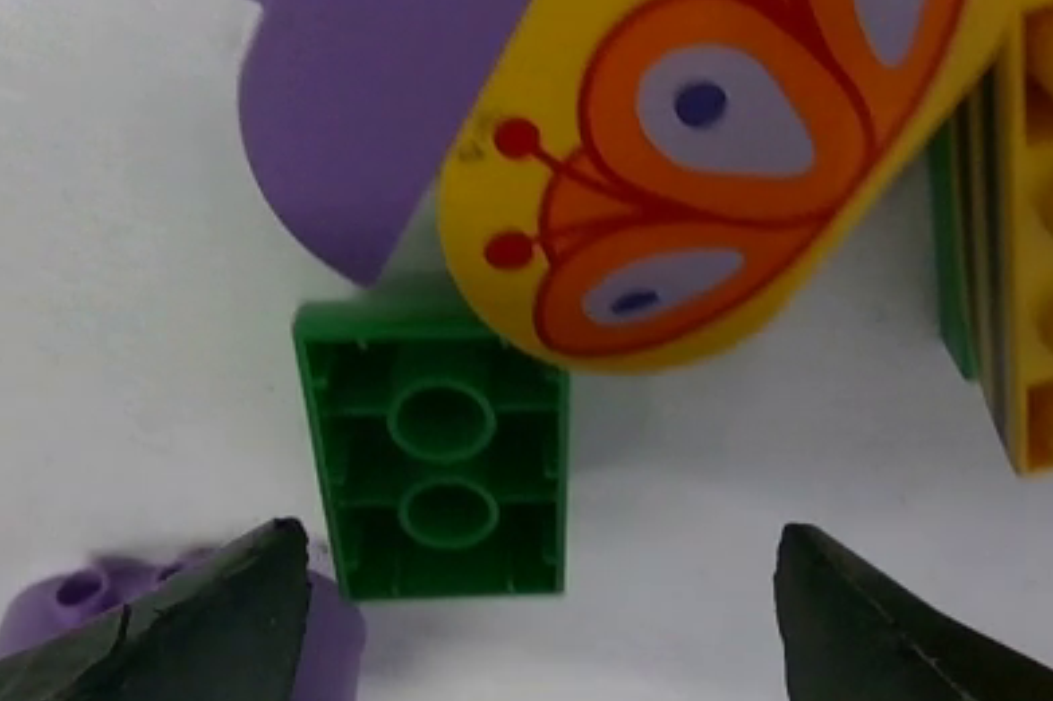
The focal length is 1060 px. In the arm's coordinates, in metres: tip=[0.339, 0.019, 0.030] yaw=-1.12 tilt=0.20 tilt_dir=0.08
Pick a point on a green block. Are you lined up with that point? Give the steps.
Green block: pixel (436, 425)
Spot straight below the gripper: (536, 544)
Error right in the image ~ -0.012 m
Error up in the image ~ 0.024 m
Image right, in the arm's axes = (cos(yaw), sin(yaw)) = (cos(-1.12), sin(-1.12)) = (0.436, -0.900)
Image up, in the arm's axes = (-sin(yaw), cos(yaw)) = (0.900, 0.436)
Move = error right * image right + error up * image up = -0.012 * (0.436, -0.900) + 0.024 * (0.900, 0.436) = (0.016, 0.021) m
Target = tip + move = (0.339, 0.019) + (0.016, 0.021) = (0.355, 0.040) m
Distance to move = sqrt(0.016**2 + 0.021**2) = 0.026 m
Lined up (within 0.02 m)? 0.026 >= 0.02, so no
